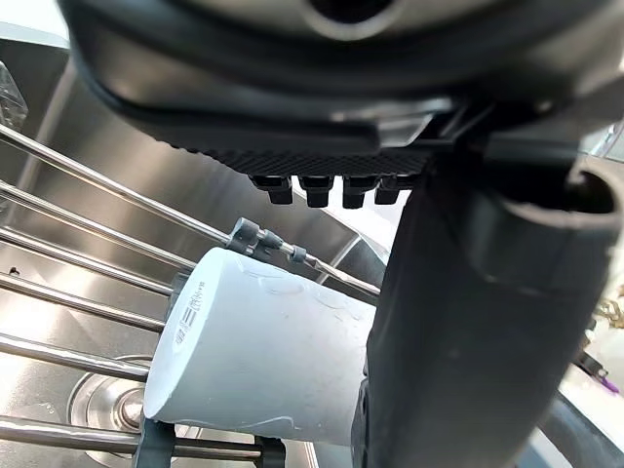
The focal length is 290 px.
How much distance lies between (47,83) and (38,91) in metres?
0.011

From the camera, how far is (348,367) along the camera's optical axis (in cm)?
12.7

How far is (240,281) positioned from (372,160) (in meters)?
0.074

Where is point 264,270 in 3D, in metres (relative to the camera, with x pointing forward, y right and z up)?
(0.127, -0.026, -0.009)

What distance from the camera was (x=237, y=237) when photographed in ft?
0.656

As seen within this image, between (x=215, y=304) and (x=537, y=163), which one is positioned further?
(x=215, y=304)

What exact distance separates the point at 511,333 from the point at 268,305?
0.087 metres

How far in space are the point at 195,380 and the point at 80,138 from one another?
285mm

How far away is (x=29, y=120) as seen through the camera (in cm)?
23.7

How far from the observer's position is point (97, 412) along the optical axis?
0.228 meters

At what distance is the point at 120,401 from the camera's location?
0.800ft

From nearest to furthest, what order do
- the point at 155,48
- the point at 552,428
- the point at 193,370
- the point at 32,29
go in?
1. the point at 155,48
2. the point at 193,370
3. the point at 32,29
4. the point at 552,428

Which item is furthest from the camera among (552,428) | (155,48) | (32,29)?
(552,428)

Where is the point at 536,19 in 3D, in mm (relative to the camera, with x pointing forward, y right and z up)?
(34, 25, 28)

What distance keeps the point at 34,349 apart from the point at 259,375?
0.318 feet

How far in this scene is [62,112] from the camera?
25.3 cm

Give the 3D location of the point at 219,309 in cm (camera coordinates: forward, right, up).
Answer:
(10.5, -3.8, -2.2)

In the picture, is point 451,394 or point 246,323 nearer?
point 451,394

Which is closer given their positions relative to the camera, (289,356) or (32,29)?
(289,356)

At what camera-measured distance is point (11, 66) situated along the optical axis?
192mm

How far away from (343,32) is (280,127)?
1.8 centimetres

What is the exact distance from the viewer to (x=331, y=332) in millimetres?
128

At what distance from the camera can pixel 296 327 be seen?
11.9cm
